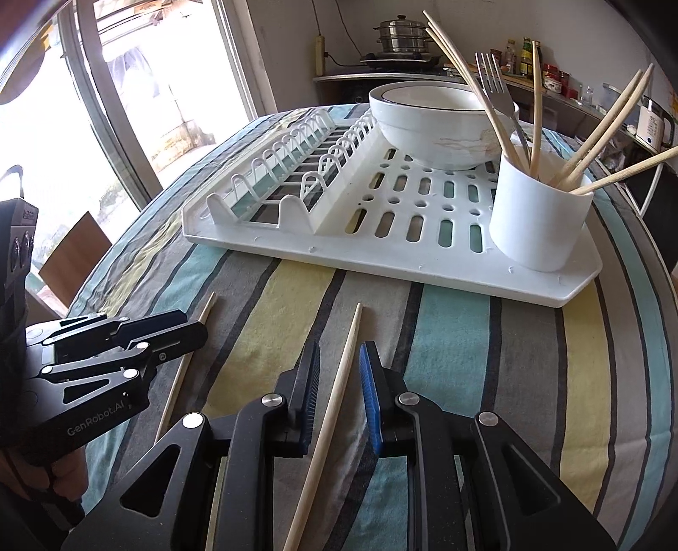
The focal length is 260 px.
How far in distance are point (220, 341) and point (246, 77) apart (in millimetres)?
1192

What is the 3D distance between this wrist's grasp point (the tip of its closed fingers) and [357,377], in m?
0.015

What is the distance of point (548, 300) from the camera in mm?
115

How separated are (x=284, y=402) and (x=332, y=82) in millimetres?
1500

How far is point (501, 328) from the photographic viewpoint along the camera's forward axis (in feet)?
0.421

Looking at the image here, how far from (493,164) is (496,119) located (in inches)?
5.30

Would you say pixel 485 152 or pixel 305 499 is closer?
pixel 305 499

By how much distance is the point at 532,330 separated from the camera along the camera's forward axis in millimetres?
122

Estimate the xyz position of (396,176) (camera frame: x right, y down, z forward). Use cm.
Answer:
(5.7, -10.4, 23.0)

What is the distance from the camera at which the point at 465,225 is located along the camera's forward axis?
6.79 inches

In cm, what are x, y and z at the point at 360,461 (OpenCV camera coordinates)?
(1.1, 8.3, 10.2)

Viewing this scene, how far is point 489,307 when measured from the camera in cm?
13.8

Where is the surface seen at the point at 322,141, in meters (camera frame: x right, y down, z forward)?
(-0.019, -0.193, 0.315)

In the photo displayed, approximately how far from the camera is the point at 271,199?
239 mm

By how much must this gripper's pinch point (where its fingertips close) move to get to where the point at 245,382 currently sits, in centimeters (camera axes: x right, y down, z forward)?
(-5.4, 2.0, 0.7)

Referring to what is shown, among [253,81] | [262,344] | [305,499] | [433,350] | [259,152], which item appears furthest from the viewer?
[253,81]

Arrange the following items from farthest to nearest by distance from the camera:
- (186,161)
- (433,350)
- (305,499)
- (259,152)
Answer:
(186,161), (259,152), (433,350), (305,499)

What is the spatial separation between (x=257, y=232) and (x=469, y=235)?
0.526ft

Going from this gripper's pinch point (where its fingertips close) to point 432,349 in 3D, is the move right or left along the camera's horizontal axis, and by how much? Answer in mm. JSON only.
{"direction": "right", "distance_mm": 50}

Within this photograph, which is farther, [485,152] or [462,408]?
[485,152]

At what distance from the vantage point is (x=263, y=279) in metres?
0.181

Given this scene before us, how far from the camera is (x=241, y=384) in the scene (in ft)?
0.444

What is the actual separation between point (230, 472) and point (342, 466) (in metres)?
0.074

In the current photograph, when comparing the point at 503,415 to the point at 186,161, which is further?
the point at 186,161

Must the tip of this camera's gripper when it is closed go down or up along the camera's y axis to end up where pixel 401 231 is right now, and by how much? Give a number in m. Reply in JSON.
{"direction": "up", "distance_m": 0.074}

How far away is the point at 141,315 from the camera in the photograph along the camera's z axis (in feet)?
0.606

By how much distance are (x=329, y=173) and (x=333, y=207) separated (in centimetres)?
5.9
